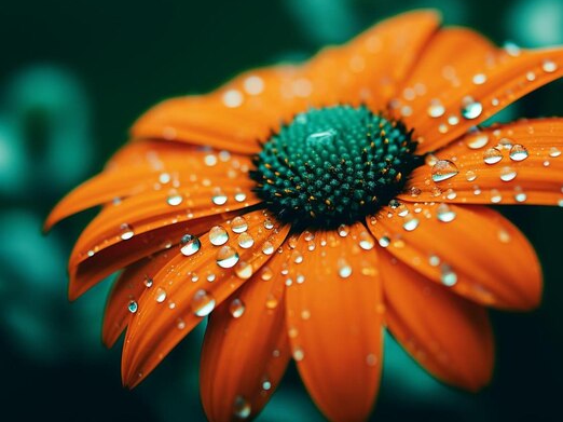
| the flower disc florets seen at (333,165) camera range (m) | 0.10 |
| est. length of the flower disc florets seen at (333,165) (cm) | 2 |
